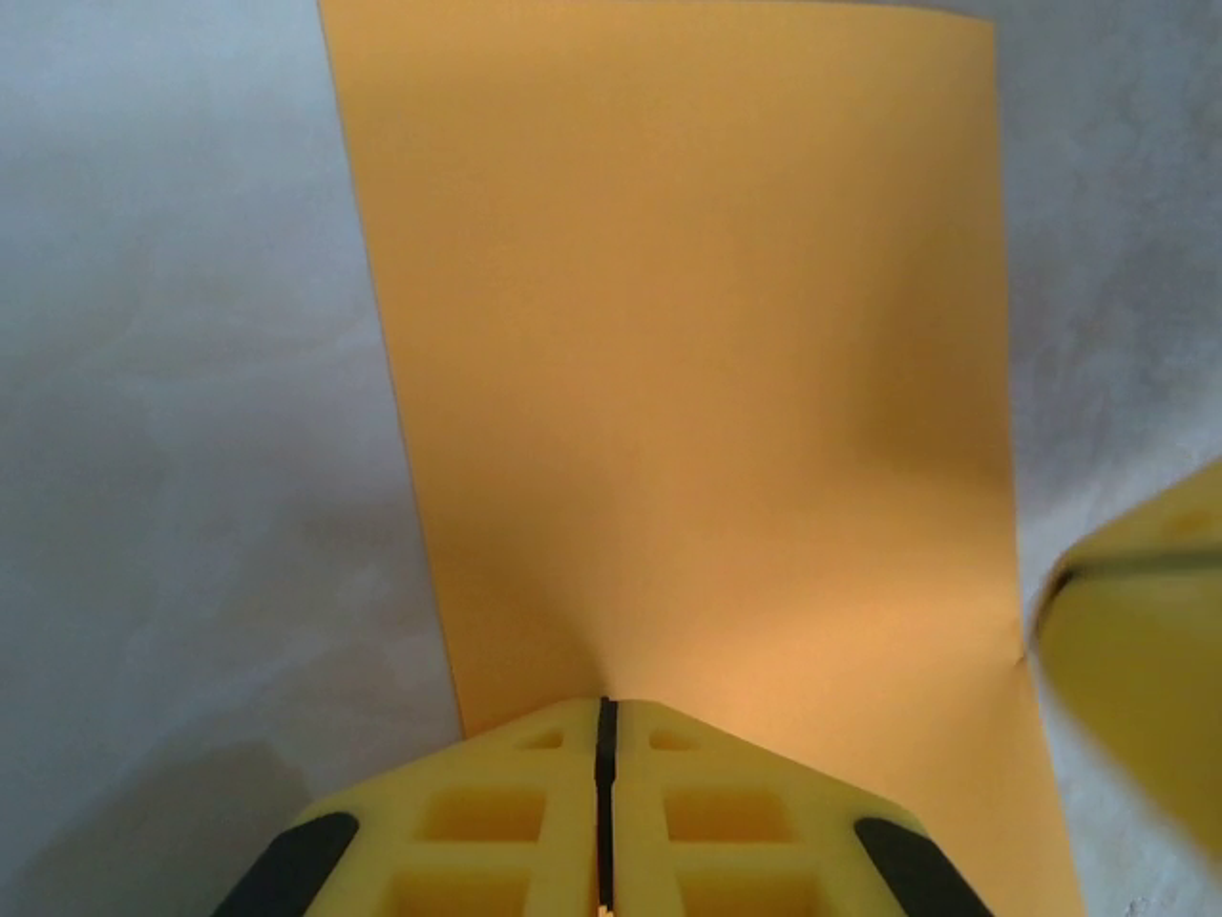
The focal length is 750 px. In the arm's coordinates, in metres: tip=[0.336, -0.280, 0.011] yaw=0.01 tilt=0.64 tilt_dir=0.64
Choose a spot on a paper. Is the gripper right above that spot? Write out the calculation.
Paper: at (684, 239)
Going straight down, the gripper lands at: (600, 736)
Error right in the picture ≈ 0.011 m
Error up in the picture ≈ 0.062 m
Picture right, in the arm's axes = (cos(yaw), sin(yaw)) = (cos(0.01), sin(0.01)) = (1.000, 0.010)
Picture up, in the arm's axes = (-sin(yaw), cos(yaw)) = (-0.010, 1.000)
Move = error right × picture right + error up × picture up = 0.011 × (1.000, 0.010) + 0.062 × (-0.010, 1.000) = (0.010, 0.062) m
Target = tip + move = (0.336, -0.280) + (0.010, 0.062) = (0.346, -0.218) m
Length of the move = √(0.010² + 0.062²) = 0.063 m
Lined up (within 0.02 m)? 0.063 ≥ 0.02, so no
